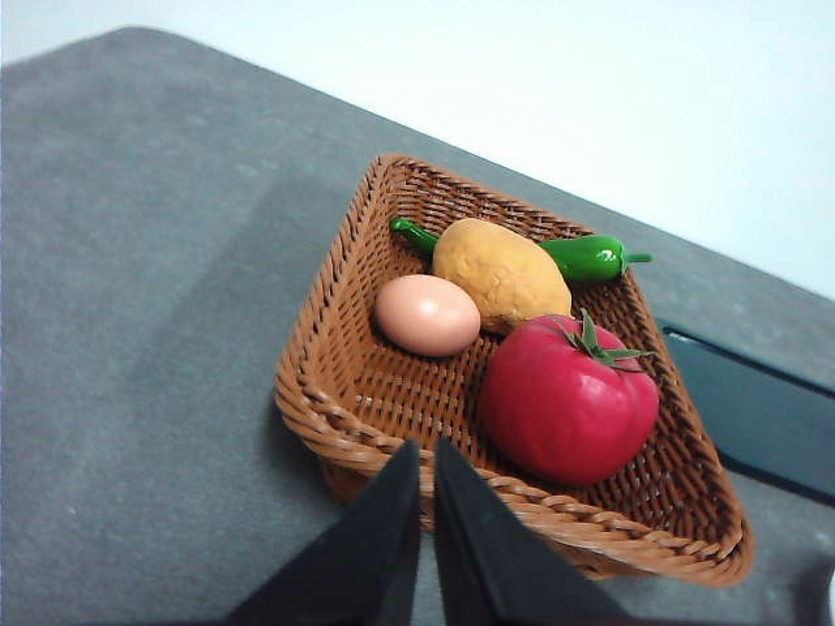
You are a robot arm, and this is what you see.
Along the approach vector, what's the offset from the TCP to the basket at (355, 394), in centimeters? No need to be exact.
approx. 15 cm
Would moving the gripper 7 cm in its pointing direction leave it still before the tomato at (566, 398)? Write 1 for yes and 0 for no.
1
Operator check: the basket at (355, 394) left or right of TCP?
left
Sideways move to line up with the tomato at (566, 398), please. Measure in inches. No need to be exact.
right by 2 in
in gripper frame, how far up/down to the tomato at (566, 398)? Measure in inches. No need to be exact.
down by 2 in
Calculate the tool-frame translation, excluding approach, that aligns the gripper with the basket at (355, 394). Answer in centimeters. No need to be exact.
left by 4 cm, then down by 7 cm
